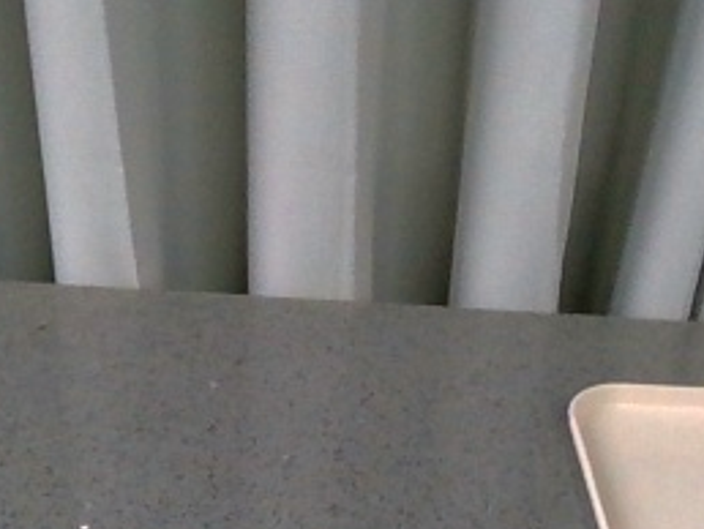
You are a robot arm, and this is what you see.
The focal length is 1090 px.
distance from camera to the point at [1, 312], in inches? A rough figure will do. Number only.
26
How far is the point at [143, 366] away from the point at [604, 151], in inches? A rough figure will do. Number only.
12
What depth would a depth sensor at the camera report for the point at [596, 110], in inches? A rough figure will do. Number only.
26
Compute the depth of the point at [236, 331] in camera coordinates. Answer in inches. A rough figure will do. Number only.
26
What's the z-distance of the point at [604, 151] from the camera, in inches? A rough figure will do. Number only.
27
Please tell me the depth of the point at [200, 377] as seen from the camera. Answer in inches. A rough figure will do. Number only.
24
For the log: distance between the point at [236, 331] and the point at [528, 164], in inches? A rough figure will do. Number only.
8
